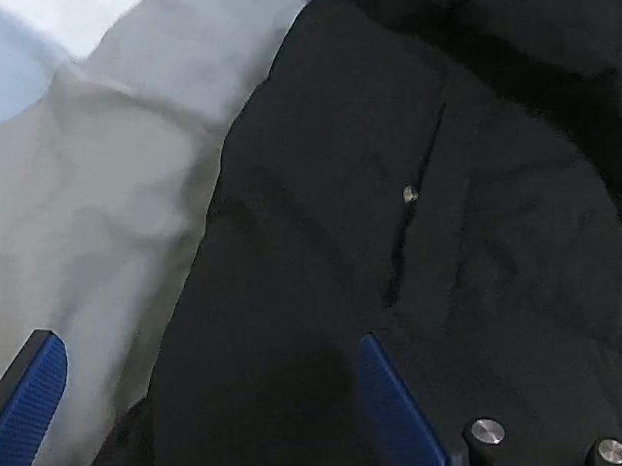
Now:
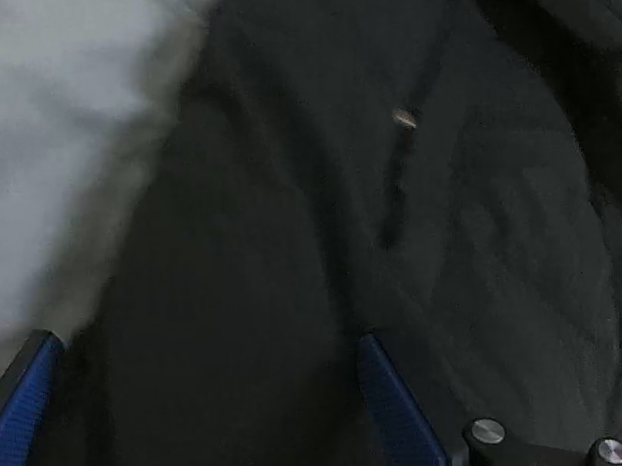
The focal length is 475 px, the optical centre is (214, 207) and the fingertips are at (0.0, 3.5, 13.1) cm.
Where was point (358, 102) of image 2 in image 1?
[356, 189]
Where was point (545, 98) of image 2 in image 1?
[552, 139]
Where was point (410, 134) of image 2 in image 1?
[413, 206]
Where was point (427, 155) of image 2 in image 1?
[427, 221]
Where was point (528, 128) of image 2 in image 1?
[534, 172]
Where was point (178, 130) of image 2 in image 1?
[204, 240]
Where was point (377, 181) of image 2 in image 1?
[378, 253]
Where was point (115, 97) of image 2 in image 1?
[165, 221]
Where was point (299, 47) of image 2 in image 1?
[300, 157]
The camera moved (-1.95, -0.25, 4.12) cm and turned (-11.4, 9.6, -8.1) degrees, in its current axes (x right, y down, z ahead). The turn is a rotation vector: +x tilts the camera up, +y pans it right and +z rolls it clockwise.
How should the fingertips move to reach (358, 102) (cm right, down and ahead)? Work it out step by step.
In image 1: (356, 189)
Lens distortion: small
Without the rotation = (356, 189) rotated by (11.4, -9.6, 8.1) degrees = (283, 110)
Parallax in x = 283 - 358 = -75 px
Pixels from centre = 283 - 214 = 69 px
Depth = (focal length · move right - pixels from centre · move ahead) / parallax = (475 · (-1.95) - 69 · 4.12) / (-75) = (-926.25 - 284.28) / (-75) = -1210.53 / (-75) = 16.1 cm
Right of the camera ≈ 5.1 cm
Down from the camera ≈ -3.7 cm
Offset = (right, down, depth) - fingertips = (5.1, -3.7, 16.1) - (0.0, 3.5, 13.1) = (5.1, -7.2, 3.0) cm
Is that point where the fingertips would close? no
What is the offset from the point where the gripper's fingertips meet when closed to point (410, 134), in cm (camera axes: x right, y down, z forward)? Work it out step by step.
In image 1: (413, 206)
Lens distortion: significant, but it mostly cancels in the depth
Without the rotation = (413, 206) rotated by (11.4, -9.6, 8.1) degrees = (332, 135)
Parallax in x = 332 - 410 = -78 px
Pixels from centre = 332 - 214 = 118 px
Depth = (focal length · move right - pixels from centre · move ahead) / parallax = (475 · (-1.95) - 118 · 4.12) / (-78) = (-926.25 - 486.16) / (-78) = -1412.41 / (-78) = 18.1 cm
Right of the camera ≈ 8.0 cm
Down from the camera ≈ -3.0 cm
Offset = (right, down, depth) - fingertips = (8.0, -3.0, 18.1) - (0.0, 3.5, 13.1) = (8.0, -6.5, 5.0) cm
Is that point where the fingertips would close? no
